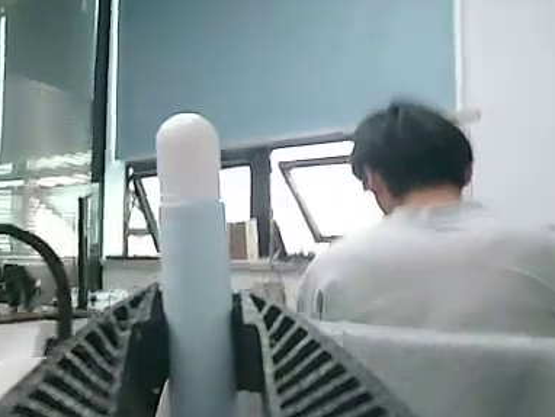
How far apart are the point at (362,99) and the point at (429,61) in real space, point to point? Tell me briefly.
Around 0.8 ft, point to point.
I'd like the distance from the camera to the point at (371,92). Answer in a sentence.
That's 7.3 ft.
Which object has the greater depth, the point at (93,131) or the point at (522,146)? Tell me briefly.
the point at (93,131)
